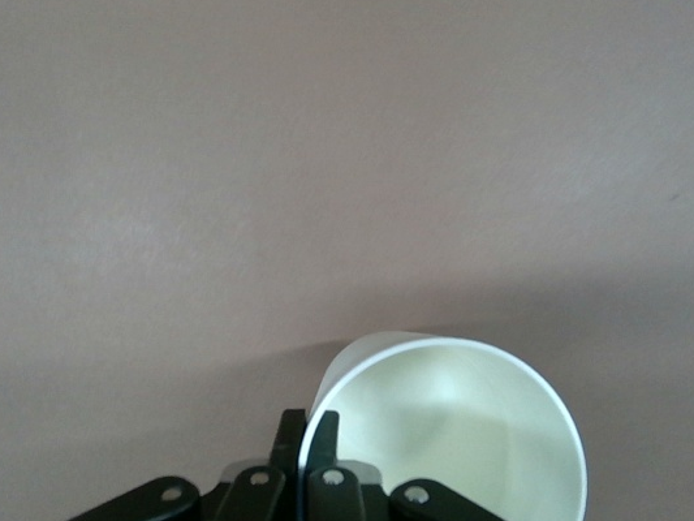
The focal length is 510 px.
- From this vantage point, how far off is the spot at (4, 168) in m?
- About 0.231 m.
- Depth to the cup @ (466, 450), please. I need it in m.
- About 0.197 m.
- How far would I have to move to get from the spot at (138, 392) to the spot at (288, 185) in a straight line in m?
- About 0.118 m.
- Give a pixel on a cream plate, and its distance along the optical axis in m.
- No cream plate in this image.
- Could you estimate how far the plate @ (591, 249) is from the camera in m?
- Plate not found.
